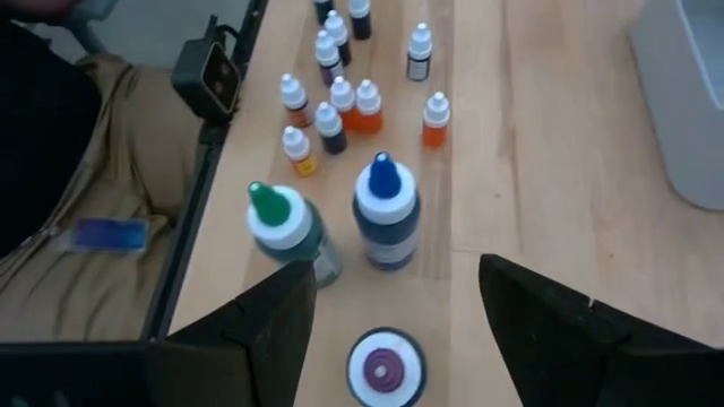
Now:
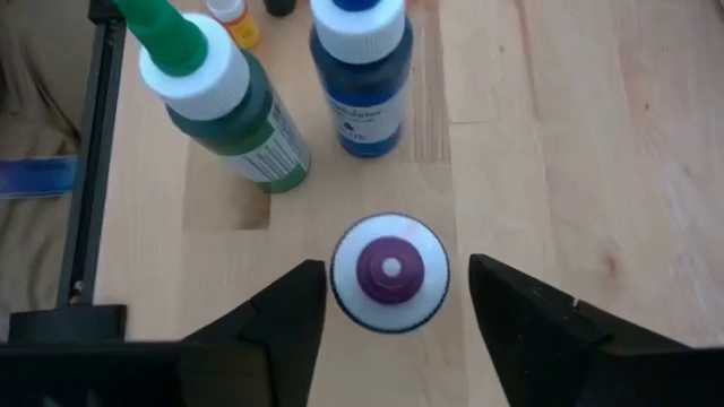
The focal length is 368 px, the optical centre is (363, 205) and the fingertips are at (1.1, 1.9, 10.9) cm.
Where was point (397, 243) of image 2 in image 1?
[389, 353]
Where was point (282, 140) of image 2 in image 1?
[324, 258]
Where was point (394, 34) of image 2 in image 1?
[407, 209]
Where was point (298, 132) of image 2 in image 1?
[334, 248]
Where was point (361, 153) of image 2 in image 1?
[381, 267]
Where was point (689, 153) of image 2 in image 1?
[643, 295]
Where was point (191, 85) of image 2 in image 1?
[277, 232]
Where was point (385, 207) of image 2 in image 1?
[394, 311]
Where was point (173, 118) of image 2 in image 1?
[259, 246]
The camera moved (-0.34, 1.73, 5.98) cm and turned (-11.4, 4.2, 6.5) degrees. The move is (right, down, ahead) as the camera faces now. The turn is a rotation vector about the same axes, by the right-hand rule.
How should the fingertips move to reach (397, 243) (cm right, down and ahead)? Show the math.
Match in image 1: (389, 353)
Lens distortion: small
Corrected for the turn = (389, 353) rotated by (11.4, -4.2, -6.5) degrees = (373, 271)
Disparity in y = 271 - 243 = 28 px
Pixels from centre = 271 - 205 = 66 px
Depth = (focal length * move down - pixels from centre * move ahead) / disparity = (368 * 1.73 - 66 * 5.98) / 28 = (636.64 - 394.68) / 28 = 241.96 / 28 = 8.6 cm
Right of the camera = (x - centre x) * depth / focal length = (397 - 363) * 8.6 / 368 = 0.8 cm
Down from the camera = (y - centre y) * depth / focal length = (243 - 205) * 8.6 / 368 = 0.9 cm
Offset = (right, down, depth) - fingertips = (0.8, 0.9, 8.6) - (1.1, 1.9, 10.9) = (-0.3, -1.0, -2.3) cm
Is that point where the fingertips would close? maybe
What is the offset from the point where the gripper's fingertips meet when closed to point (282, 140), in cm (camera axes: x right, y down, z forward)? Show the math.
Match in image 1: (324, 258)
Lens distortion: small
Corrected for the turn = (324, 258) rotated by (11.4, -4.2, -6.5) degrees = (299, 190)
Disparity in y = 190 - 140 = 50 px
Pixels from centre = 190 - 205 = -15 px
Depth = (focal length * move down - pixels from centre * move ahead) / disparity = (368 * 1.73 - (-15) * 5.98) / 50 = (636.64 - (-89.7)) / 50 = 726.34 / 50 = 14.5 cm
Right of the camera = (x - centre x) * depth / focal length = (282 - 363) * 14.5 / 368 = -3.2 cm
Down from the camera = (y - centre y) * depth / focal length = (140 - 205) * 14.5 / 368 = -2.6 cm
Offset = (right, down, depth) - fingertips = (-3.2, -2.6, 14.5) - (1.1, 1.9, 10.9) = (-4.3, -4.5, 3.6) cm
Is that point where the fingertips would close? no
